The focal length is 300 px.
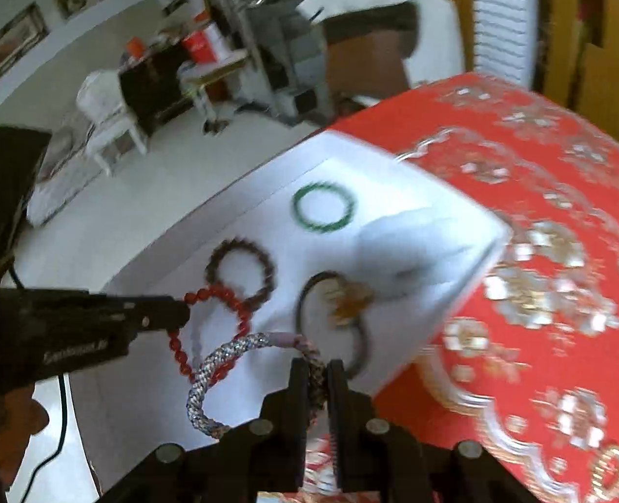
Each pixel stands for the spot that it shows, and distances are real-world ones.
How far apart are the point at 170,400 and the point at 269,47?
2410 mm

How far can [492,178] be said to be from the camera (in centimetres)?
26.1

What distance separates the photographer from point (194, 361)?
7.84 inches

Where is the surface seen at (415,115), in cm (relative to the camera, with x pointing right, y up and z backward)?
(14.0, 18.7, -35.9)

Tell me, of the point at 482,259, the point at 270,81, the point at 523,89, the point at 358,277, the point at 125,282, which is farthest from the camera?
the point at 270,81

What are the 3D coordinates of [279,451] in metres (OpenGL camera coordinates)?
(-0.008, -0.054, -0.068)

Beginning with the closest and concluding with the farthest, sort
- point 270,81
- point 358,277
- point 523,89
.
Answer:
point 358,277 → point 523,89 → point 270,81

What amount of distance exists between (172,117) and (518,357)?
11.521ft

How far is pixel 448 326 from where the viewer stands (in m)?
0.182

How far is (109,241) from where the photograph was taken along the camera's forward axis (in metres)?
1.710

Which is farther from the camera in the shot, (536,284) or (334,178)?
(334,178)

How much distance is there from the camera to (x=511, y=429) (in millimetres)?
128

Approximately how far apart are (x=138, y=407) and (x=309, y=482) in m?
0.144

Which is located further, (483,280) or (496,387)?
(483,280)

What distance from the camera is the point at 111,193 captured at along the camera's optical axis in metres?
2.151

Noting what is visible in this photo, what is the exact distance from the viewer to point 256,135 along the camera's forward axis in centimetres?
202.7

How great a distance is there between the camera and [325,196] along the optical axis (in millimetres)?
278

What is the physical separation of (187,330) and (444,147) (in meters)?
0.321

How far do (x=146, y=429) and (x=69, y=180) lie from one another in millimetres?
3406

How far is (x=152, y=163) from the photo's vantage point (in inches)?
87.84

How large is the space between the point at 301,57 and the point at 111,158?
2.122 m

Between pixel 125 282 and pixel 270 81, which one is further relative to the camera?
pixel 270 81

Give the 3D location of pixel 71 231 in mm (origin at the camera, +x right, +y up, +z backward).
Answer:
(-2086, 256, -2015)
